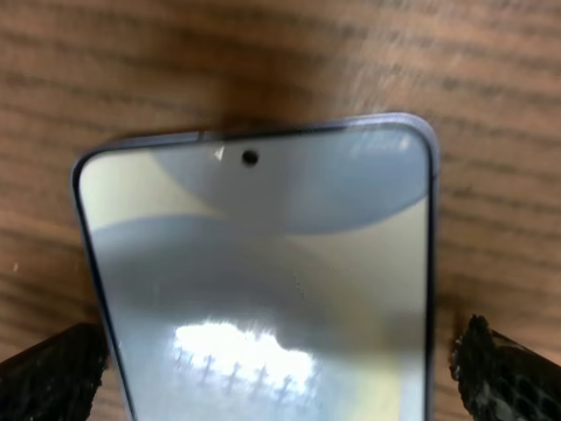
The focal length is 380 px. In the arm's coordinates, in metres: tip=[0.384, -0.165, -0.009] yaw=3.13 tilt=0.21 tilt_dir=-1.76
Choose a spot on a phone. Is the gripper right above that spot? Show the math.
Phone: at (257, 232)
Going straight down, the gripper lands at: (282, 340)
Offset right in the picture ≈ -0.006 m
Offset up in the picture ≈ 0.029 m
Picture right, in the arm's axes = (cos(yaw), sin(yaw)) = (cos(3.13), sin(3.13)) = (-1.000, 0.012)
Picture up, in the arm's axes = (-sin(yaw), cos(yaw)) = (-0.012, -1.000)
Move = offset right × picture right + offset up × picture up = -0.006 × (-1.000, 0.012) + 0.029 × (-0.012, -1.000) = (0.006, -0.029) m
Target = tip + move = (0.384, -0.165) + (0.006, -0.029) = (0.390, -0.194) m
Length of the move = √(0.006² + (-0.029)²) = 0.030 m
Lined up (within 0.02 m)? 0.030 ≥ 0.02, so no
